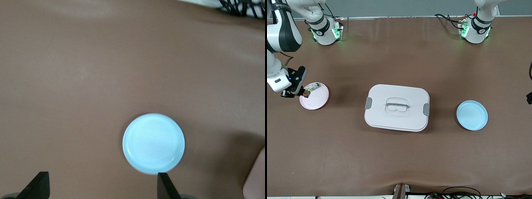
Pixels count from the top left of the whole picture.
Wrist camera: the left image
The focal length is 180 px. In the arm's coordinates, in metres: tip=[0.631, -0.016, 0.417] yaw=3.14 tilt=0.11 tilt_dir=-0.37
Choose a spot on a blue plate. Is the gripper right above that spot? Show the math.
Blue plate: at (153, 144)
Spot straight below the gripper: (126, 126)
Error right in the image ≈ 0.086 m
Error up in the image ≈ -0.056 m
Image right, in the arm's axes = (cos(yaw), sin(yaw)) = (cos(3.14), sin(3.14)) = (-1.000, 0.002)
Image up, in the arm's axes = (-sin(yaw), cos(yaw)) = (-0.002, -1.000)
Move = error right × image right + error up × image up = 0.086 × (-1.000, 0.002) + (-0.056) × (-0.002, -1.000) = (-0.086, 0.056) m
Goal = tip + move = (0.631, -0.016) + (-0.086, 0.056) = (0.545, 0.040) m
Length of the move = √((-0.086)² + 0.056²) = 0.103 m
Lined up (within 0.02 m)? 0.103 ≥ 0.02, so no
